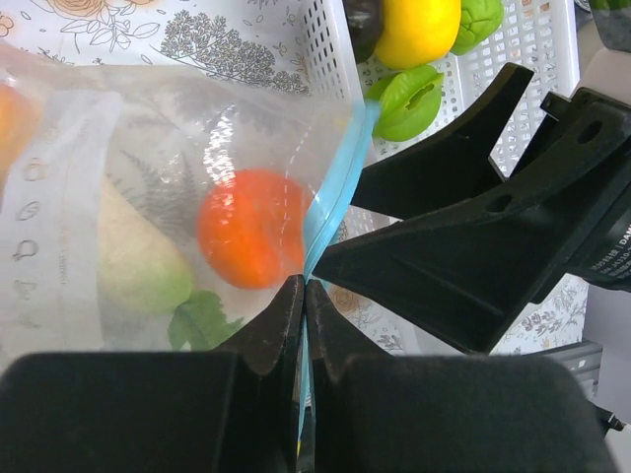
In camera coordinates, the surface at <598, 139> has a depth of 4.5 in.
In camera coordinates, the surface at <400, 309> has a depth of 6.5 in.
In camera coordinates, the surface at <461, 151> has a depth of 8.4 in.
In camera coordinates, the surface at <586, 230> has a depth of 4.9 in.
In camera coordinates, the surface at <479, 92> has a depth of 16.4 in.
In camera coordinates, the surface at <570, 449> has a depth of 1.1 in.
